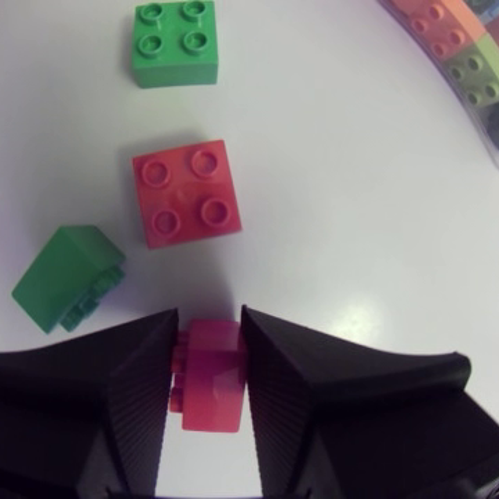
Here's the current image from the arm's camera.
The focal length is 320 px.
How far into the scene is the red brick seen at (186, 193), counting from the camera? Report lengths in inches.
4.0 in or so.
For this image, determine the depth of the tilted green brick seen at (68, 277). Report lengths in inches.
The camera is 3.5 in from the tilted green brick seen at (68, 277).
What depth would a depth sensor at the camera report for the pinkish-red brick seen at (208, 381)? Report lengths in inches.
Depth: 3.4 in.
